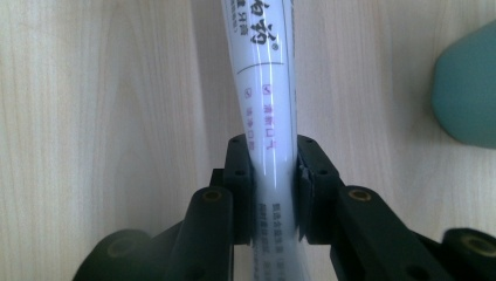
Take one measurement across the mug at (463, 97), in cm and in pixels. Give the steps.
Actual span: about 6.3 cm
Opposite edges: (463, 36), (463, 143)
Span in the image = 143 - 36 = 107 px
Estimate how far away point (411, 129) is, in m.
0.16
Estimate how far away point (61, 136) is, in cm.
13.8
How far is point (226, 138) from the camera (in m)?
0.15
